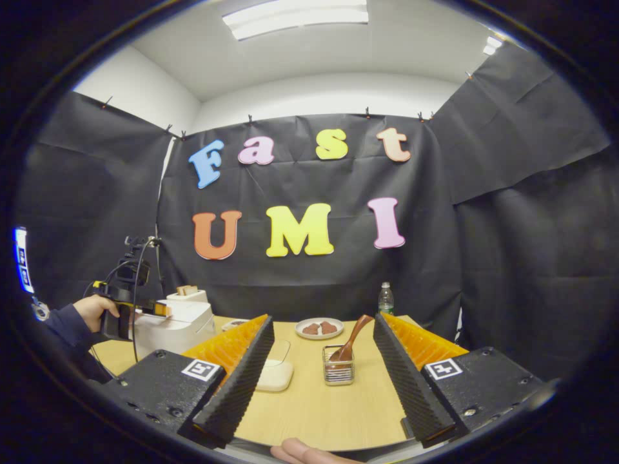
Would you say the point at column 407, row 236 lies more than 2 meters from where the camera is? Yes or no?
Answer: No.
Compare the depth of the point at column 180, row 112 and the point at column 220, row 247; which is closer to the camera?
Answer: The point at column 220, row 247.
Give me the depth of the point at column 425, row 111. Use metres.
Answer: Approx. 1.079 meters.
